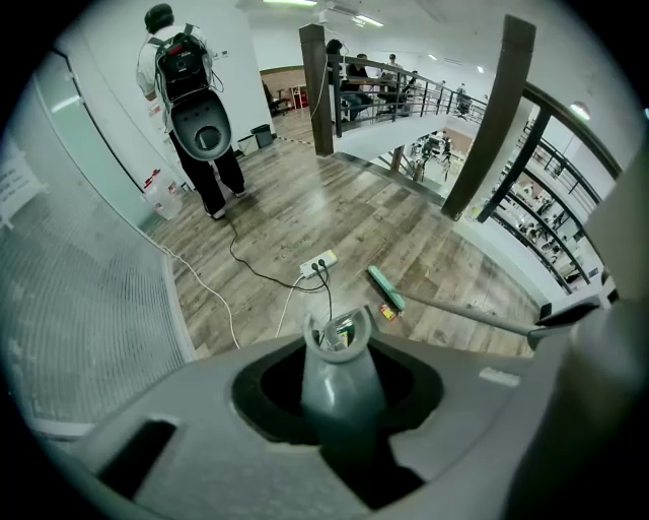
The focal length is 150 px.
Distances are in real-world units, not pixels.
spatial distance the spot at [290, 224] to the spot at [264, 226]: 0.204 m
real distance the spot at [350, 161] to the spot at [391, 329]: 1.558 m
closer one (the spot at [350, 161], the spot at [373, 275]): The spot at [373, 275]
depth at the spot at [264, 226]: 1.056 m
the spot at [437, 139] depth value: 5.010 m
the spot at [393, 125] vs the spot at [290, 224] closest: The spot at [290, 224]
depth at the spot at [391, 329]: 0.659 m
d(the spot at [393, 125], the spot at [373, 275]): 2.818 m
